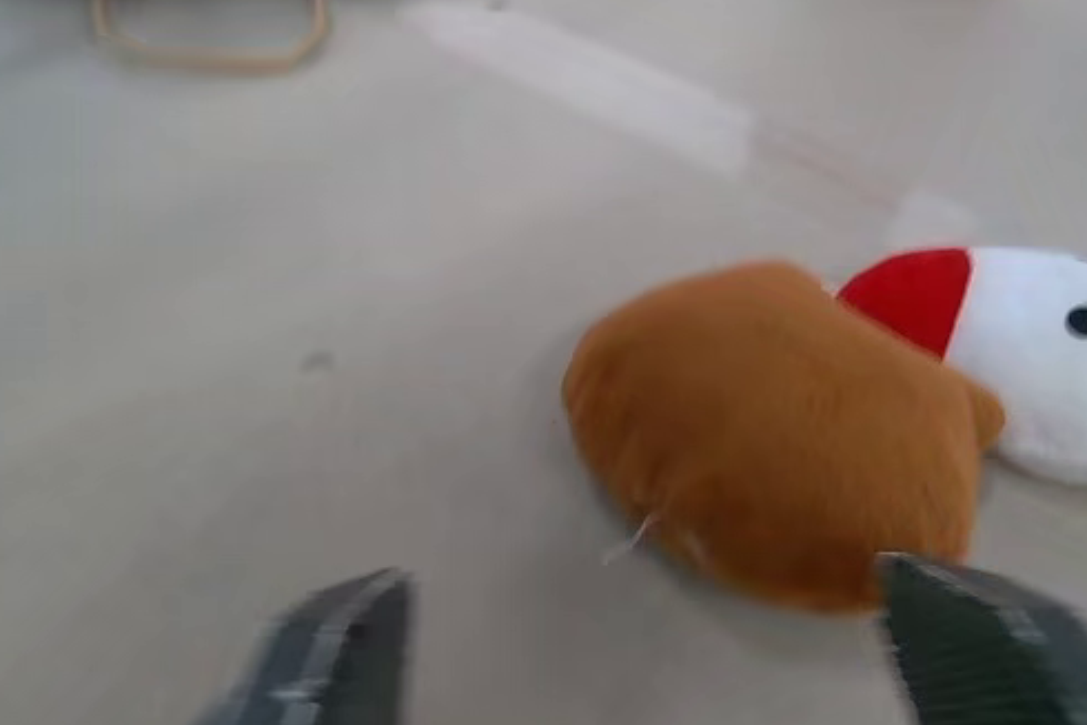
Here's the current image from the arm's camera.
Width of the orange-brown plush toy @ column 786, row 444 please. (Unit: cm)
Approximately 9.3 cm.
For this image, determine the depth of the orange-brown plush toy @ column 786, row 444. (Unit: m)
Approximately 0.170 m.
